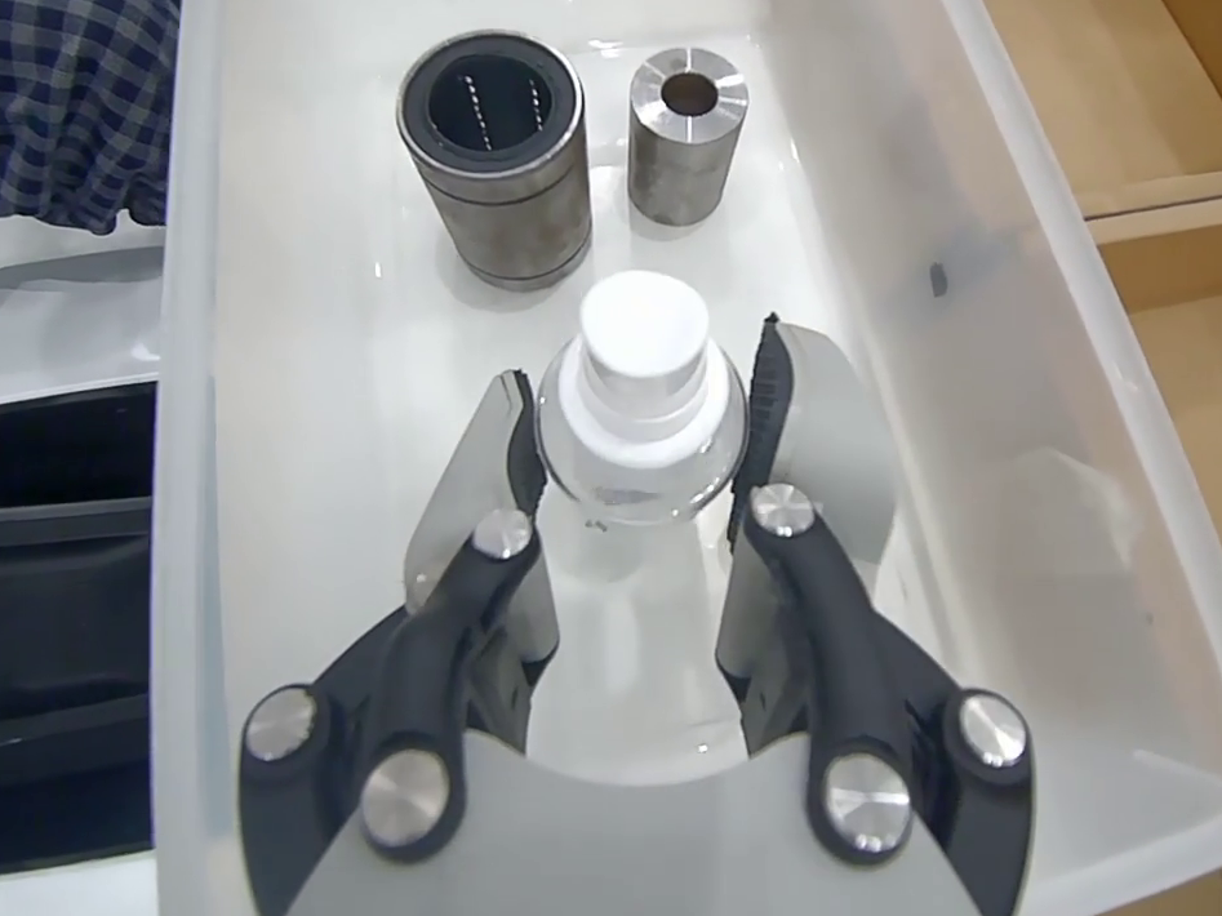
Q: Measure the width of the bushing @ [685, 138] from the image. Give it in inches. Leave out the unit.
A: 1.4
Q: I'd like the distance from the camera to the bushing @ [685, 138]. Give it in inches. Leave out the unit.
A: 7.5
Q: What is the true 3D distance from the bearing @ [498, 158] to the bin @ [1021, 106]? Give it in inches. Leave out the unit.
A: 5.2
